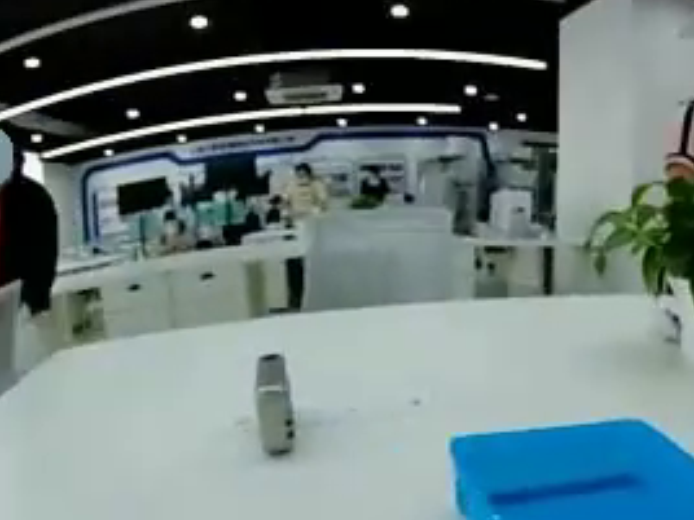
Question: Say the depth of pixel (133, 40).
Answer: Somewhere near 160.4 inches.

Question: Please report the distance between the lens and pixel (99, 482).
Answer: It's about 18.7 inches away.

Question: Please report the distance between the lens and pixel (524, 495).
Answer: 14.7 inches from the camera.

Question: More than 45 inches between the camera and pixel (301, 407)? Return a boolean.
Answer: False

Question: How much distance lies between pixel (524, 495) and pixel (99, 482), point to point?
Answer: Just about 16.0 inches.

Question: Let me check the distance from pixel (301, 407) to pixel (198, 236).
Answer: It comes to 198.9 inches.

